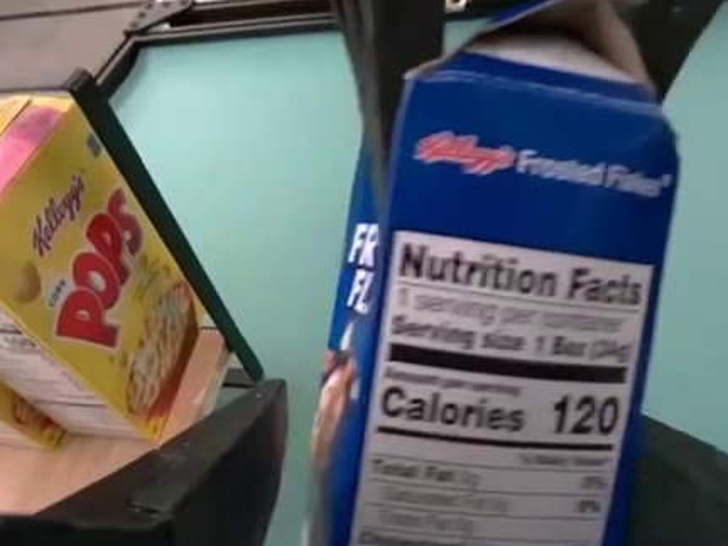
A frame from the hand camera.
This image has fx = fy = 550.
Q: The gripper needs to line up with the box near <5, 242>; what side-to-side move does that take? A rough figure will do. Don't use digits.
A: Eleven centimetres to the left.
Q: How far must you still advance to be level with the box near <5, 242>? A rough figure will do. Don't use digits.
A: Five centimetres.
